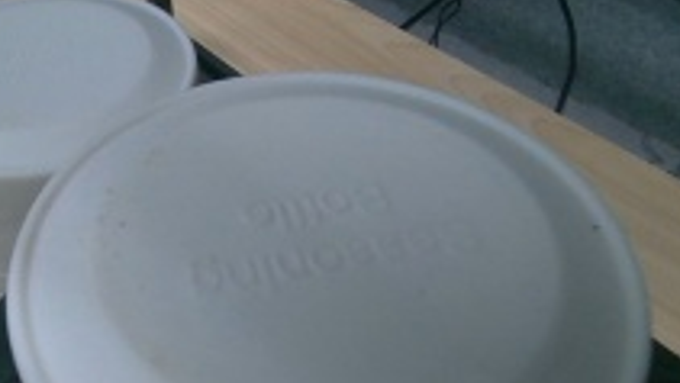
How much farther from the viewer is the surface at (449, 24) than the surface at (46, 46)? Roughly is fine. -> 152 centimetres
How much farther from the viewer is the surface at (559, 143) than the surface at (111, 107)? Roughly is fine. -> 24 centimetres
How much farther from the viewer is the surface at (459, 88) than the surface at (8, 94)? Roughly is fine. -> 26 centimetres
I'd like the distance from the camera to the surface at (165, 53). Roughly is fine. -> 12 centimetres
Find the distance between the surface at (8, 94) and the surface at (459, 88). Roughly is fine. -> 29 centimetres
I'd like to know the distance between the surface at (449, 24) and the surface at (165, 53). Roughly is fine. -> 157 centimetres
